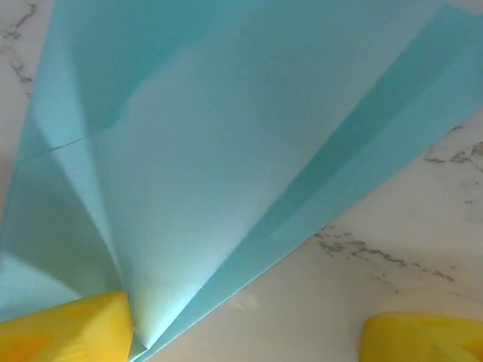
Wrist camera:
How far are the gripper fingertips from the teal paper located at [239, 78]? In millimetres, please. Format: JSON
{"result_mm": 56}

